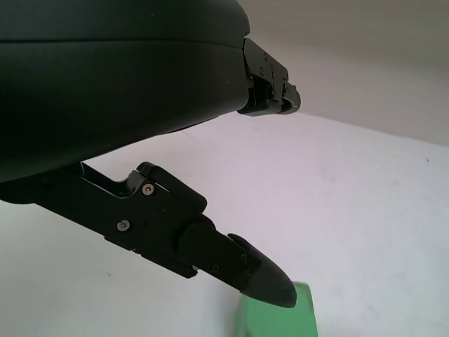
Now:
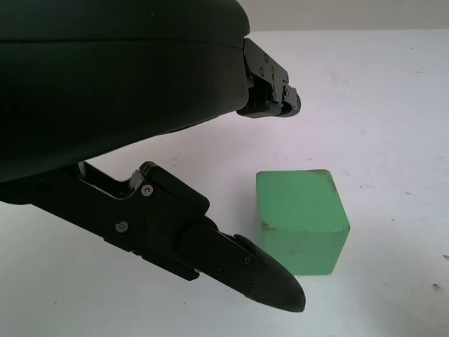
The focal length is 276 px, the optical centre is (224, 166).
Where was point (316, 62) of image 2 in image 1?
[305, 152]
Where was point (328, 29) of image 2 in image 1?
[320, 121]
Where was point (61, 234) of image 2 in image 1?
[45, 294]
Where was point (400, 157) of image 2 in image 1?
[365, 268]
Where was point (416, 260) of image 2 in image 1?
out of view
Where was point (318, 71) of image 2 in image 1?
[307, 163]
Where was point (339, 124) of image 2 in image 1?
[318, 223]
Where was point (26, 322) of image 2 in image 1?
out of view
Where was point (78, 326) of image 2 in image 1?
out of view
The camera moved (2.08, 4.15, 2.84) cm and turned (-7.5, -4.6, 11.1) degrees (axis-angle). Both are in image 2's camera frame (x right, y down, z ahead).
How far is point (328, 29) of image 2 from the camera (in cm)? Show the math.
In image 1: (320, 121)
Lens distortion: small
Corrected for the turn = (320, 121) rotated by (7.5, 4.6, -11.1) degrees = (335, 60)
Disparity in y = 60 − 29 = 31 px
Pixels from centre = 60 − 166 = -106 px
Depth = (focal length × move down − pixels from centre × move ahead) / disparity = (276 × 4.15 − (-106) × 2.84) / 31 = (1145.4 − (-301.04)) / 31 = 1446.44 / 31 = 46.7 cm
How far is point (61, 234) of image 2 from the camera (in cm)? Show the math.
In image 1: (45, 294)
Lens distortion: small
Corrected for the turn = (45, 294) rotated by (7.5, 4.6, -11.1) degrees = (105, 275)
Disparity in x = 105 − 61 = 44 px
Pixels from centre = 105 − 224 = -119 px
Depth = (focal length × move right − pixels from centre × move ahead) / disparity = (276 × 2.08 − (-119) × 2.84) / 44 = (574.08 − (-337.96)) / 44 = 912.04 / 44 = 20.7 cm
